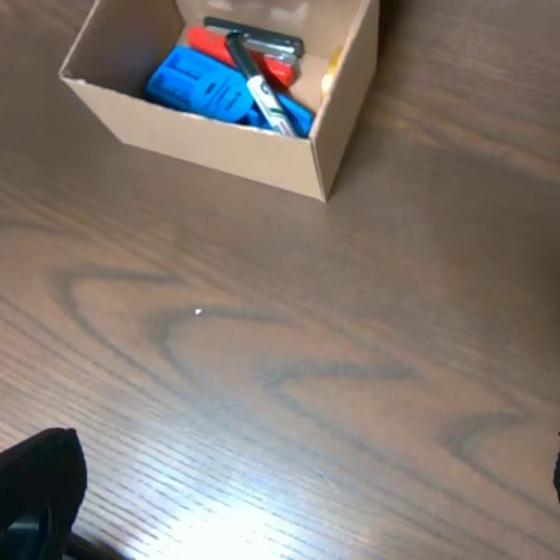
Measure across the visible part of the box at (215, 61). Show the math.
Physical size ≈ 21.1 cm
Edges: (84, 23), (361, 103)
Size in the image = √((361 − 84)² + (103 − 23)²) = 288 px
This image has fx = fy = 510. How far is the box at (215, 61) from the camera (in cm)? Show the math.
Depth = focal length × physical size ÷ size in the image = 510 × 21.1 ÷ 288 = 37.4 cm
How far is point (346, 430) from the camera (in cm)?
36.8
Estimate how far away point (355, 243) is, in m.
0.40
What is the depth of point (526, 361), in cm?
36.6
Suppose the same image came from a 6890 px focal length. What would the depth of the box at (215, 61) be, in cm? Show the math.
Depth = focal length × physical size ÷ size in the image = 6890 × 21.1 ÷ 288 = 504.8 cm
